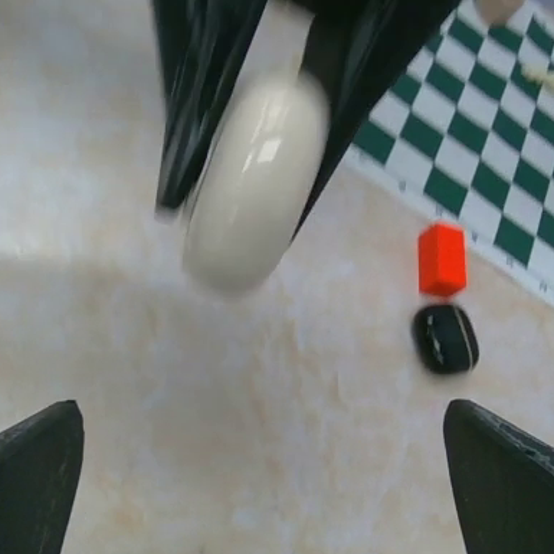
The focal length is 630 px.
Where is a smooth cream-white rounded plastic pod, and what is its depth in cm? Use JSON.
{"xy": [248, 197], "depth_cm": 13.6}
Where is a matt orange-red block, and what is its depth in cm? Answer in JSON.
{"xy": [439, 245], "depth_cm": 45.7}
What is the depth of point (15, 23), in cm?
40.9
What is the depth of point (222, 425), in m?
0.375
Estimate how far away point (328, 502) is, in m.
0.385
